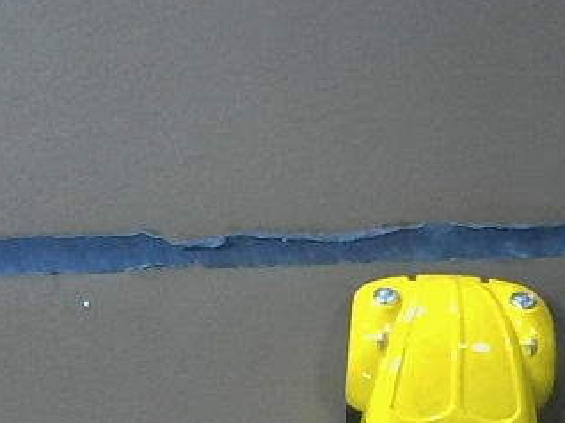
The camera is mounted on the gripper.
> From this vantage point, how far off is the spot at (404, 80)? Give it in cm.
20 cm from the camera.
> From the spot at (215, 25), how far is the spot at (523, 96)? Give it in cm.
Estimated: 8 cm.
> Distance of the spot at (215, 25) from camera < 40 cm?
Yes.
